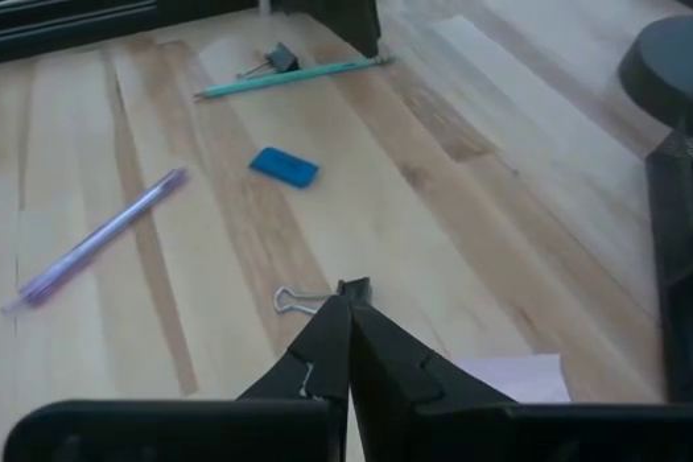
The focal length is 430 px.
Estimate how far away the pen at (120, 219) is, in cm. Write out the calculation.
Actual span ≈ 14.4 cm
Edge pixels: (9, 315), (181, 168)
Apparent span = sqrt((181 - 9)^2 + (315 - 168)^2) = 226 px
Depth = focal length * actual span / apparent span = 430 * 14.4 / 226 = 27.4 cm
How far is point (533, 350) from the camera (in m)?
0.237
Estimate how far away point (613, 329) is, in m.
0.243
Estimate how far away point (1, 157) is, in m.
0.331
